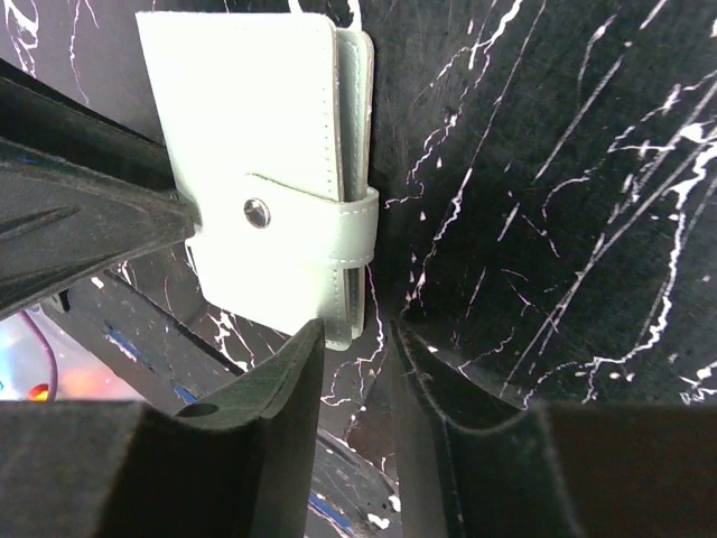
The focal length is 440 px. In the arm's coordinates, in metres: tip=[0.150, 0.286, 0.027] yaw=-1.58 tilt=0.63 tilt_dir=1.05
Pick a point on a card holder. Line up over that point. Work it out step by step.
Card holder: pixel (262, 94)
Spot straight below the gripper: (354, 331)
Error right in the image ≈ -0.025 m
Error up in the image ≈ 0.074 m
Image right, in the arm's axes = (cos(yaw), sin(yaw)) = (cos(-1.58), sin(-1.58)) = (-0.009, -1.000)
Image up, in the arm's axes = (-sin(yaw), cos(yaw)) = (1.000, -0.009)
Move = error right × image right + error up × image up = -0.025 × (-0.009, -1.000) + 0.074 × (1.000, -0.009) = (0.074, 0.024) m
New position = tip + move = (0.150, 0.286) + (0.074, 0.024) = (0.224, 0.310) m
Distance to move = √(0.074² + 0.024²) = 0.078 m
Already lined up (within 0.02 m)? 0.078 ≥ 0.02, so no
